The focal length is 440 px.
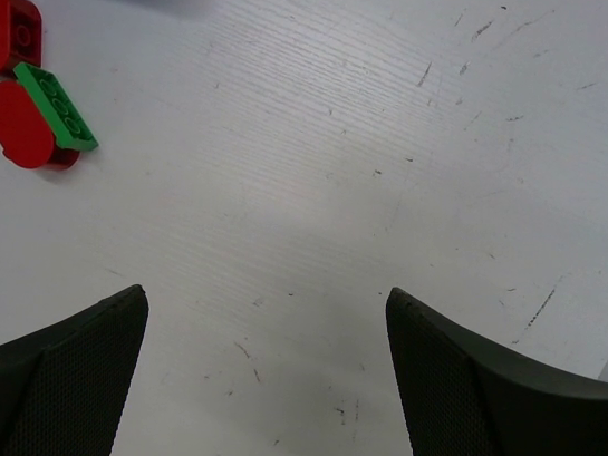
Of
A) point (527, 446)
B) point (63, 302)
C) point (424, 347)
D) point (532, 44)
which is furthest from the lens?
point (63, 302)

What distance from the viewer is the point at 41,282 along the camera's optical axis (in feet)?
1.093

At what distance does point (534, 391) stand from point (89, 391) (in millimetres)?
96

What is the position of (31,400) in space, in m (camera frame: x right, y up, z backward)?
(-0.052, -0.033, -0.079)

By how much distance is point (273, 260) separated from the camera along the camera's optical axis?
0.313 m

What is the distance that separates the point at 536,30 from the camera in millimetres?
286

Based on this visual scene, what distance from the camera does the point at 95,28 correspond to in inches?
12.35

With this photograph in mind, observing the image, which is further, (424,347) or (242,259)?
(242,259)

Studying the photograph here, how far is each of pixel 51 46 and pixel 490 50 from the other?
12.11 inches

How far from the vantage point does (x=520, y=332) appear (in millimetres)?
300

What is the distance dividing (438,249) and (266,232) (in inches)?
4.72

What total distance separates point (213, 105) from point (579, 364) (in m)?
0.308

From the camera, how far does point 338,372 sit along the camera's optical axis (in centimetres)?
31.5

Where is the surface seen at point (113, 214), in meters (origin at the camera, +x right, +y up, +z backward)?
(-0.144, 0.010, -0.323)

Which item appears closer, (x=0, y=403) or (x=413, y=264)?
(x=0, y=403)

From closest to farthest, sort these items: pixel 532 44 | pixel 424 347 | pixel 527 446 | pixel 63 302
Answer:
1. pixel 527 446
2. pixel 424 347
3. pixel 532 44
4. pixel 63 302

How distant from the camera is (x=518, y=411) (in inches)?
2.62

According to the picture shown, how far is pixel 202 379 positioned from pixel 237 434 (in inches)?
1.98

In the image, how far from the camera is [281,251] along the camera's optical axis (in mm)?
312

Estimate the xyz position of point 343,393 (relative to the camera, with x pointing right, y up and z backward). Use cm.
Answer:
(2.8, -12.1, -31.6)

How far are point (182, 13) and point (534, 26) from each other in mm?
233

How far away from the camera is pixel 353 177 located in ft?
0.996
